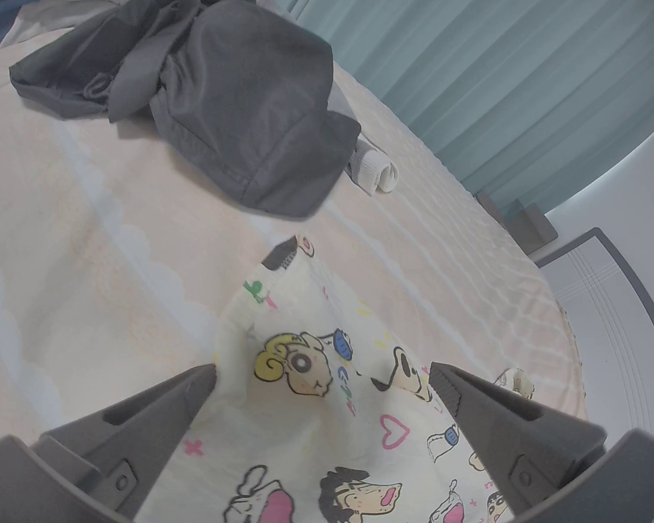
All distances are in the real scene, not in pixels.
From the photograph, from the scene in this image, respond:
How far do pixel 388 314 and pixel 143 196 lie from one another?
7.56 inches

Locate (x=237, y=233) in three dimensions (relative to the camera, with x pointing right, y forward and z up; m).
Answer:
(-0.056, 0.134, 0.017)

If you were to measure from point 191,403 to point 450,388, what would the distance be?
3.84 inches

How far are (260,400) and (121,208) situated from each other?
0.12 m

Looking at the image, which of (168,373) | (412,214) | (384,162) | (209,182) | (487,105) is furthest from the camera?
(487,105)

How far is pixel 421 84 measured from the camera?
852mm

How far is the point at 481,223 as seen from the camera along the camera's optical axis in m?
0.63

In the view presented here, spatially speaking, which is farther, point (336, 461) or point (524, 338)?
point (524, 338)

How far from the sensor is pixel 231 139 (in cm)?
11.9

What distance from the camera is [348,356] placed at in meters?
0.12

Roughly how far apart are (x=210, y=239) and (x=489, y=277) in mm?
502

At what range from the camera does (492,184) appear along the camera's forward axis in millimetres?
1097

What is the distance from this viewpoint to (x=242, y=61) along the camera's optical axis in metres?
0.10

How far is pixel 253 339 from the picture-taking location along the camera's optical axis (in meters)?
0.10

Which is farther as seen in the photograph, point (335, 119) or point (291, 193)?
point (335, 119)

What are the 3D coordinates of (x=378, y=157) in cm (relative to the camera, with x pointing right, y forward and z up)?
(5.8, 23.7, 11.7)

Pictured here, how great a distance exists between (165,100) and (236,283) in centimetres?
11.6

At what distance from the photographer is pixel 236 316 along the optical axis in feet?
0.33

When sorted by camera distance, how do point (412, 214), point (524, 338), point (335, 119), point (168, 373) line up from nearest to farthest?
point (168, 373)
point (335, 119)
point (412, 214)
point (524, 338)

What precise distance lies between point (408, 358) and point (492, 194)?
4.765 feet

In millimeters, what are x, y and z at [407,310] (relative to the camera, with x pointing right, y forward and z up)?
(74, 197, -44)

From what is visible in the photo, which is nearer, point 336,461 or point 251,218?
point 336,461

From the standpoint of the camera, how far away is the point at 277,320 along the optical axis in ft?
0.36
